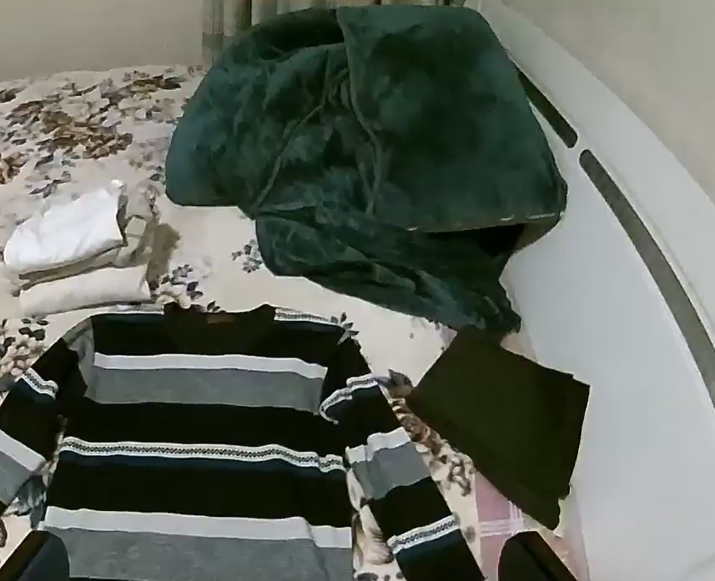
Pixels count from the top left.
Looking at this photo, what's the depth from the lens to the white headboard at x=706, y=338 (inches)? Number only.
23.3
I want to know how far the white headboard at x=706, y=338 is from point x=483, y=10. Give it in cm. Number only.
121.4
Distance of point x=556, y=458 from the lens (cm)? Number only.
76.9
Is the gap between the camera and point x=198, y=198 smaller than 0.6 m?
No.
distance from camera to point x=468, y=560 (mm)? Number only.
623
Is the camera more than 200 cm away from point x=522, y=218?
No.
